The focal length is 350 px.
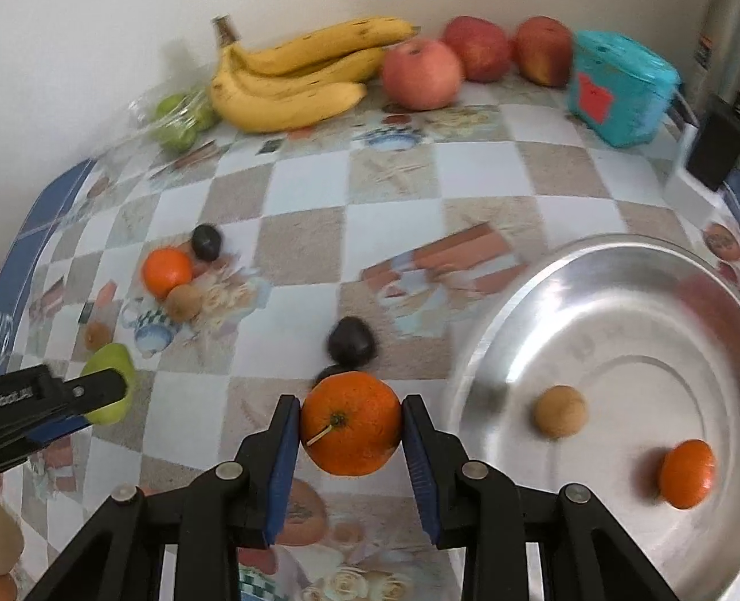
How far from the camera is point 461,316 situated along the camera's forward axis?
0.19 meters

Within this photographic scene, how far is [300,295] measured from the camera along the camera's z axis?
22.0cm

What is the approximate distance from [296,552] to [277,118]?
1.116 feet

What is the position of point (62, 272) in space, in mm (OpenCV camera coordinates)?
(-367, -39, 302)

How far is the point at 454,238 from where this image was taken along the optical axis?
0.22 metres

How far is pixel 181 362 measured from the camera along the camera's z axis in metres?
0.22

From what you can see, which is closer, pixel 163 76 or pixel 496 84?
pixel 496 84

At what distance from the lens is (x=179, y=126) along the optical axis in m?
0.31

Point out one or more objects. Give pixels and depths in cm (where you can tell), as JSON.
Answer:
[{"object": "black charger", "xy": [716, 145]}, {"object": "brown round fruit", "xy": [559, 411], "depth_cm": 14.0}, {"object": "small orange", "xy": [688, 474]}, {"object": "silver tray", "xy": [635, 288], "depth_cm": 16.7}]

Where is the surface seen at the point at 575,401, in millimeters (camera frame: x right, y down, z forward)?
(97, 46, 140)

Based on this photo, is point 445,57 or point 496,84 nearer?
point 445,57

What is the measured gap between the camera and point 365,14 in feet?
1.01

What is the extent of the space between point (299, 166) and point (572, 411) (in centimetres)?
26.2

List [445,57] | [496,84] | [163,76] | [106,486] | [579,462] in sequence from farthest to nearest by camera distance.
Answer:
[163,76]
[496,84]
[445,57]
[106,486]
[579,462]

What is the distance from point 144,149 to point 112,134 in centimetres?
6.5

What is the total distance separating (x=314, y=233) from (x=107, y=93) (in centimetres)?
48.2

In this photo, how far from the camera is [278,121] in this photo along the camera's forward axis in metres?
0.29

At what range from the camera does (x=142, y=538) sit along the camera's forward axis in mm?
52
